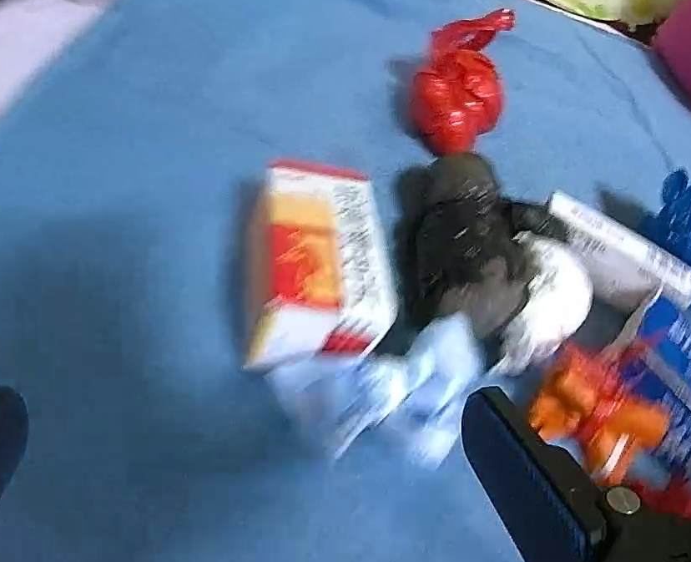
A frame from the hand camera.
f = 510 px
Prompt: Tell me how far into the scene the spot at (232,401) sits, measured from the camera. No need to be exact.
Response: The spot at (232,401) appears at a camera distance of 20 cm.

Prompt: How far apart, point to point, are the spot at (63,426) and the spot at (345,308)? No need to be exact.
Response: The distance separating the spot at (63,426) and the spot at (345,308) is roughly 12 cm.

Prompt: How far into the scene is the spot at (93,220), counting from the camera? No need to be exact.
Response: The spot at (93,220) lies at roughly 23 cm from the camera.

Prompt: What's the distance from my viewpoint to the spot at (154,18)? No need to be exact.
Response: The spot at (154,18) lies at roughly 36 cm from the camera.

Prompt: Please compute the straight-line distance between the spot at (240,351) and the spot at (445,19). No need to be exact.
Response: A string stretched from the spot at (240,351) to the spot at (445,19) would measure 40 cm.

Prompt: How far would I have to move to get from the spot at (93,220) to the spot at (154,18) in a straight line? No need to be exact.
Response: The direct distance between the spot at (93,220) and the spot at (154,18) works out to 23 cm.

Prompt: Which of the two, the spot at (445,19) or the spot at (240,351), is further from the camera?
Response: Of the spot at (445,19) and the spot at (240,351), the one farther from the camera is the spot at (445,19).

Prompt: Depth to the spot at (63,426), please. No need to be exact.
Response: The photo places the spot at (63,426) at a depth of 18 cm.

